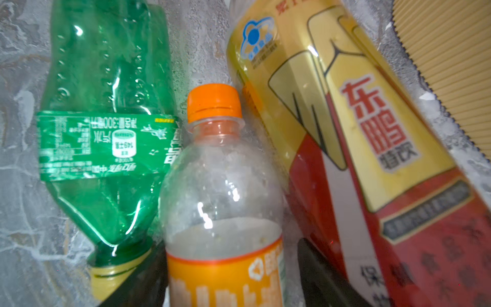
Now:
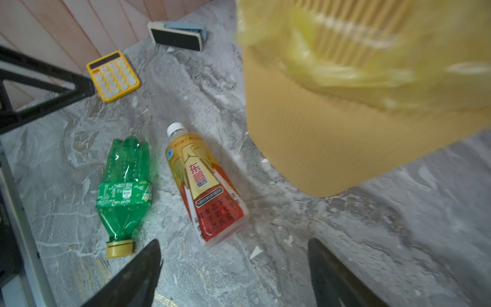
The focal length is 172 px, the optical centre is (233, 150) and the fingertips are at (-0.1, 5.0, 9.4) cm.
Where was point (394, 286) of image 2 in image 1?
out of view
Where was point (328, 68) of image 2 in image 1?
out of view
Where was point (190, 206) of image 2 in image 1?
[345, 226]
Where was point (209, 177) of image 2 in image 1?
[420, 139]
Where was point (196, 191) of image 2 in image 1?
[378, 182]
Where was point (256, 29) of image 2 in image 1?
out of view
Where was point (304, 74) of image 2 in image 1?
out of view
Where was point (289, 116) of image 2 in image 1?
out of view
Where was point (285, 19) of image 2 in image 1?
out of view
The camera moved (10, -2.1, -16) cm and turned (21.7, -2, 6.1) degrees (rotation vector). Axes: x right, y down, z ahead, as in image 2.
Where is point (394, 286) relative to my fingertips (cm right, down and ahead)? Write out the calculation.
Match in image 1: out of view, so can't triangulate
Estimated depth ≈ 21.1 cm
Right of the camera ≈ 19.9 cm
Down from the camera ≈ 15.7 cm
From the fingertips = (right, down, depth) - fingertips = (19.9, 15.7, 21.1) - (-0.1, 5.0, 9.4) = (20.0, 10.7, 11.7) cm
Would closing now pinch that exact spot? no
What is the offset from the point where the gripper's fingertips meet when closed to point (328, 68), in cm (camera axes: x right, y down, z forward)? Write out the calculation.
Match in image 1: out of view, so can't triangulate
Estimated depth ≈ 9.1 cm
Right of the camera ≈ 5.1 cm
Down from the camera ≈ -4.1 cm
From the fingertips = (right, down, depth) - fingertips = (5.1, -4.1, 9.1) - (-0.1, 5.0, 9.4) = (5.2, -9.1, -0.3) cm
Would closing now pinch that exact spot? no
